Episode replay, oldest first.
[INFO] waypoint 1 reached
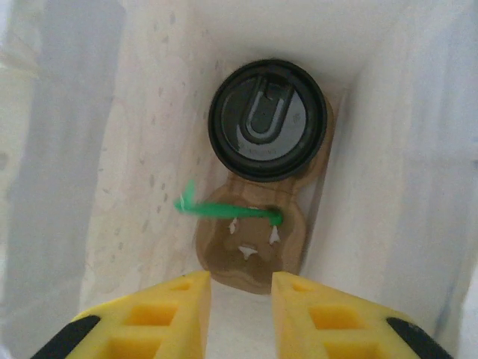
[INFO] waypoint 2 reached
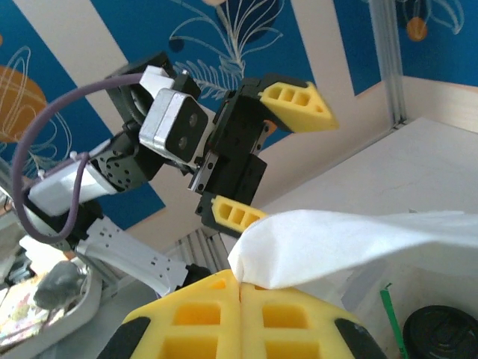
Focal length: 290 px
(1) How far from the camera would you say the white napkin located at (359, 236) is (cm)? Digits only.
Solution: 7.3
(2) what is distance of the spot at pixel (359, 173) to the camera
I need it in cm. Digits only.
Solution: 80.4
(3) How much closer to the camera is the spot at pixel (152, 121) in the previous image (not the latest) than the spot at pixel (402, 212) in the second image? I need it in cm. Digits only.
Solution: 48.4
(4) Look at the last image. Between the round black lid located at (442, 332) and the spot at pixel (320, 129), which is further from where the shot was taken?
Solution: round black lid located at (442, 332)
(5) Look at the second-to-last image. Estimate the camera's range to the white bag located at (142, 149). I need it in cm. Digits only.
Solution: 15.8
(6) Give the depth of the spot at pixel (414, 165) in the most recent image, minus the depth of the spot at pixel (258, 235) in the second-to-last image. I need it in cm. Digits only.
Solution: 42.0
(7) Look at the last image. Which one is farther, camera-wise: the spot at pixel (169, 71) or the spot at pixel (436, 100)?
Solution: spot at pixel (436, 100)
